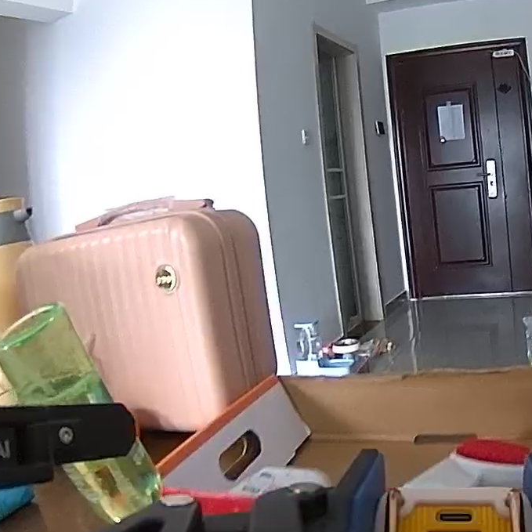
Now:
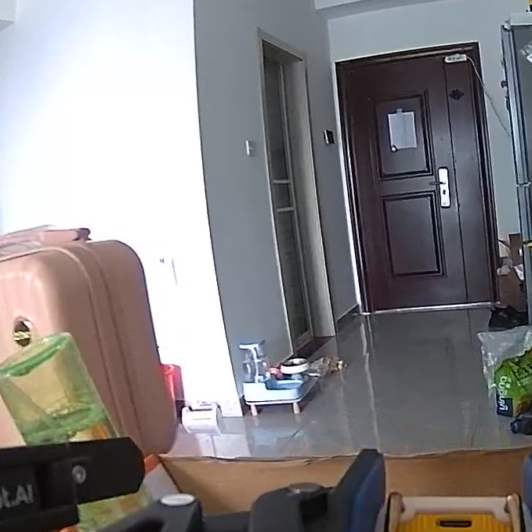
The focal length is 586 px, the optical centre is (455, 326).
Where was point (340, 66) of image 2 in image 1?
[390, 59]
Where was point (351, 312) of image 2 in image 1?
[399, 297]
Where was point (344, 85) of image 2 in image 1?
[394, 78]
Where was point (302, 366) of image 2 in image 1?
[353, 346]
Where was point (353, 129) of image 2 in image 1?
[403, 120]
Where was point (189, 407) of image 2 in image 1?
hidden
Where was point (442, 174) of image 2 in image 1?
[489, 165]
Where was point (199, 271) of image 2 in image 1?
hidden
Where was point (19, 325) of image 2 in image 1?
[161, 271]
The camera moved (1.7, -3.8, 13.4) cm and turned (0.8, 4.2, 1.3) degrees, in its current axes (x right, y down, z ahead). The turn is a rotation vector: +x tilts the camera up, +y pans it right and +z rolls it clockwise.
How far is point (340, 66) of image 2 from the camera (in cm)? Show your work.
Same point in image 1: (390, 59)
Lens distortion: too large to triangulate
Depth ~ 436.3 cm
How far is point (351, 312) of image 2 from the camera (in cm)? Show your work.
Same point in image 1: (399, 297)
Lens distortion: small
With the camera's turn undone = (399, 297) rotated by (-0.8, -4.2, -1.3) degrees = (355, 307)
Disparity in y = 307 - 312 = -5 px, too small to triangulate
Depth ~ 480.2 cm
